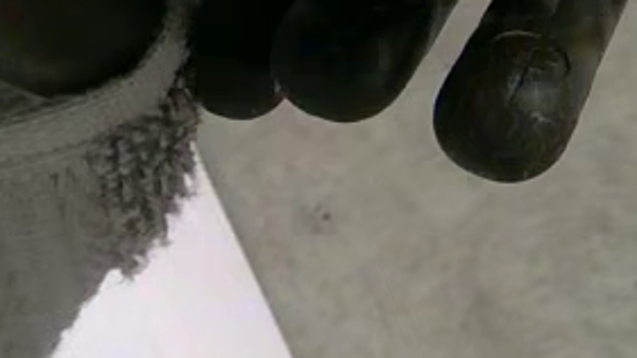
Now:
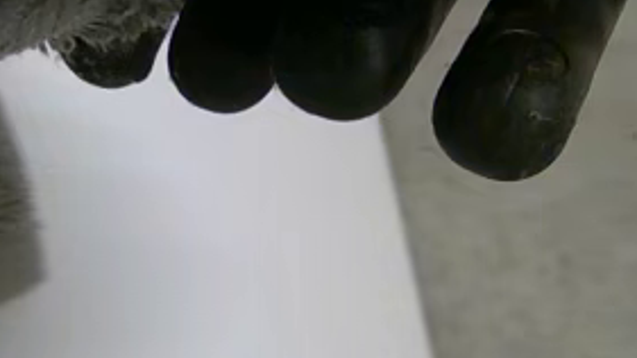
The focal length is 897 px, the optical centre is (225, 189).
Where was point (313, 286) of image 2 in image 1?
out of view
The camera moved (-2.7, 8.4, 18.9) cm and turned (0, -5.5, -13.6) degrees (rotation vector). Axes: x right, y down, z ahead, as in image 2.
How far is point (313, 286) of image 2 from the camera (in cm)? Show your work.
In image 1: out of view, so can't triangulate
Estimated depth ≈ 43.7 cm
